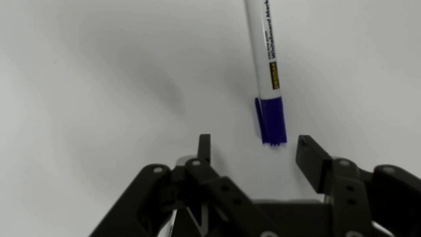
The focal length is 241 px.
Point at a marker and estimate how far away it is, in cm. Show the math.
Location: (266, 52)
Endpoints: (255, 74), (277, 71)
Size in pixels = sqrt((277 - 255)^2 + (74 - 71)^2) = 22 px
True size ≈ 1.6 cm
Distance = focal length * true size / size in pixels = 241 * 1.6 / 22 = 17.5 cm
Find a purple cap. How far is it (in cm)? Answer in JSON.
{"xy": [274, 122], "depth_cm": 18.9}
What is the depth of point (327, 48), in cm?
18.1
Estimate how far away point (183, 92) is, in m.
0.196
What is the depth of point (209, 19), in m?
0.182
